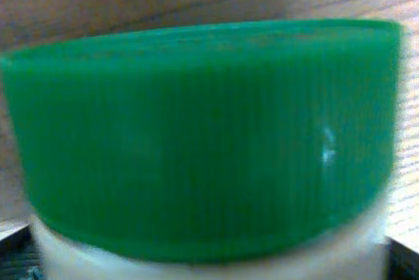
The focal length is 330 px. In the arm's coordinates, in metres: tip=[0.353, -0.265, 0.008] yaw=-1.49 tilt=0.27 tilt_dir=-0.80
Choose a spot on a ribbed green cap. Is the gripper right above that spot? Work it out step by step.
Ribbed green cap: at (203, 134)
Where the gripper would land: (192, 241)
Error right in the picture: about 0.003 m
Error up in the picture: about 0.033 m
Picture right, in the arm's axes = (cos(yaw), sin(yaw)) = (cos(-1.49), sin(-1.49)) = (0.081, -0.997)
Picture up, in the arm's axes = (-sin(yaw), cos(yaw)) = (0.997, 0.081)
Move = error right * picture right + error up * picture up = 0.003 * (0.081, -0.997) + 0.033 * (0.997, 0.081) = (0.033, 0.000) m
Goal = tip + move = (0.353, -0.265) + (0.033, 0.000) = (0.386, -0.265) m
Length of the move = sqrt(0.033^2 + 0.000^2) = 0.033 m
Lined up (within 0.02 m)? 0.033 >= 0.02, so no
